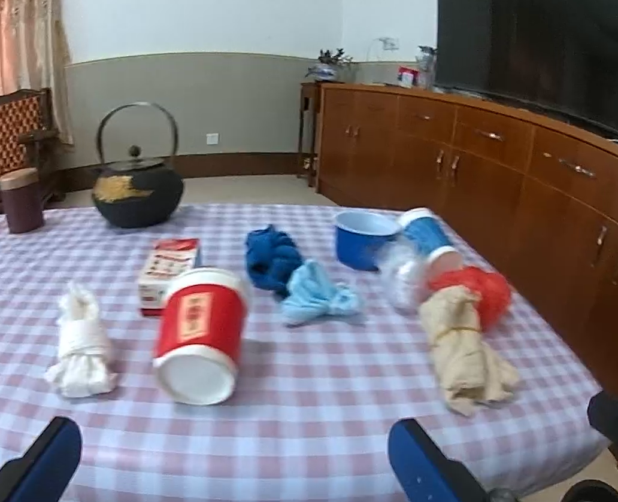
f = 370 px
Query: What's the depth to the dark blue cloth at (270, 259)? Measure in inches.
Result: Looks like 15.0 inches.
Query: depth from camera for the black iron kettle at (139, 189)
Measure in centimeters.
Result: That's 47.2 centimeters.
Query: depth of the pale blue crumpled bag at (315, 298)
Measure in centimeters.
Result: Somewhere near 33.5 centimeters.
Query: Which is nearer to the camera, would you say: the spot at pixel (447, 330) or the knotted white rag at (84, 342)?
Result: The knotted white rag at (84, 342), it seems.
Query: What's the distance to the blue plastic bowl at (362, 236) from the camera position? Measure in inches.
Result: 16.5 inches or so.
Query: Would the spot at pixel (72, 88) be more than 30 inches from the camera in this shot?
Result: Yes.
